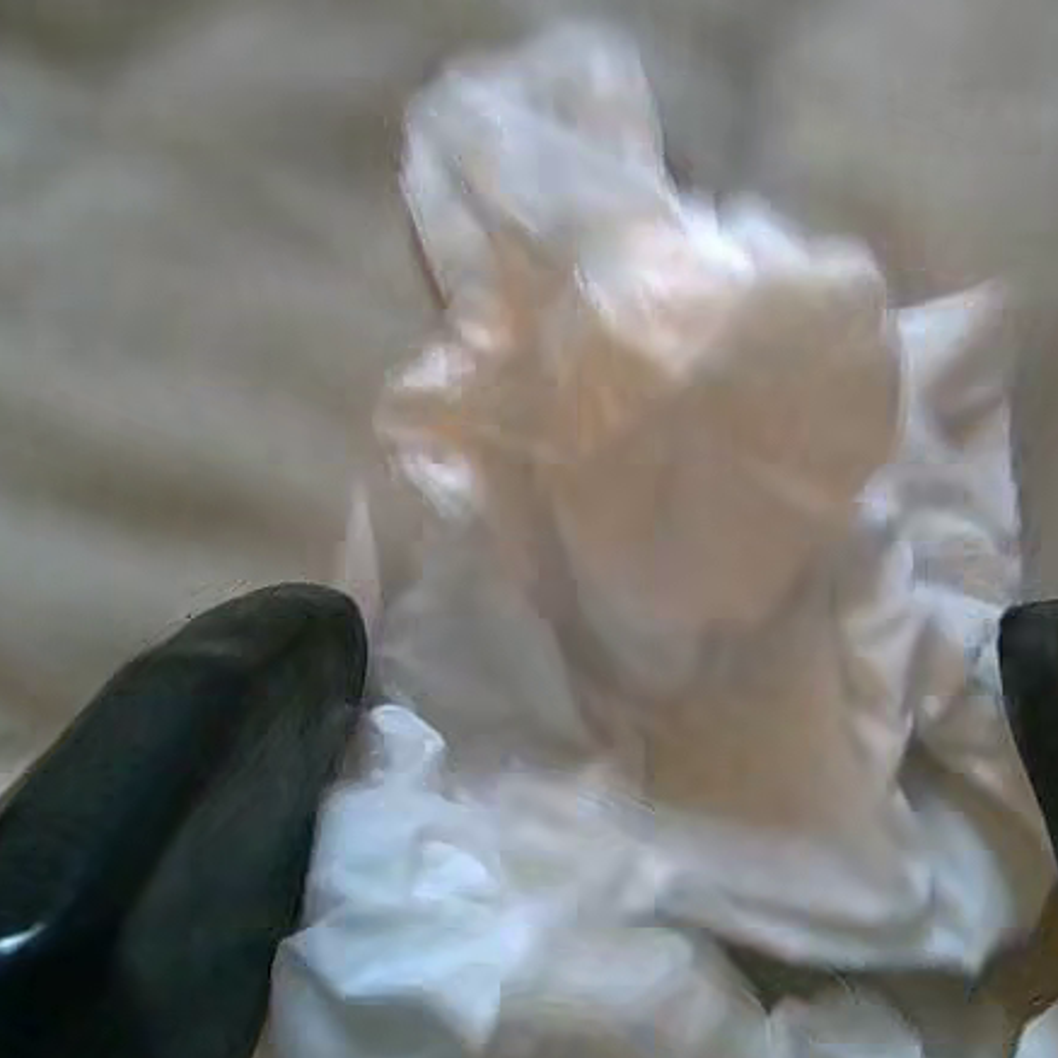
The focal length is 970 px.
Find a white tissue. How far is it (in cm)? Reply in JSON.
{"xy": [699, 568], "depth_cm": 9.1}
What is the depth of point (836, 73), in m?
0.123
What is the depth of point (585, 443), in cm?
8.9
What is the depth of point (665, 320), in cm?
8.3
